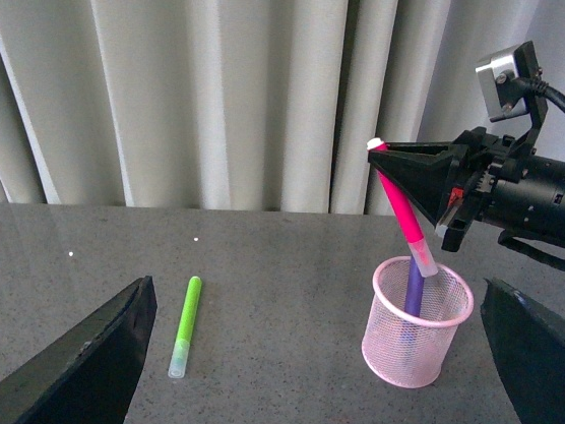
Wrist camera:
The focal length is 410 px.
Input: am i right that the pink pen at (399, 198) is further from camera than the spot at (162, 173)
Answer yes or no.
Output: no
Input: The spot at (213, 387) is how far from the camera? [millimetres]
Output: 385 mm
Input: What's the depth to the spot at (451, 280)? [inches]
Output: 15.7 in
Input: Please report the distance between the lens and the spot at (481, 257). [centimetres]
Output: 59.2 cm
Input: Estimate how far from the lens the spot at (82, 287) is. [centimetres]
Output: 49.5 cm
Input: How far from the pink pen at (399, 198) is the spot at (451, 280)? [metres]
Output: 0.136 m
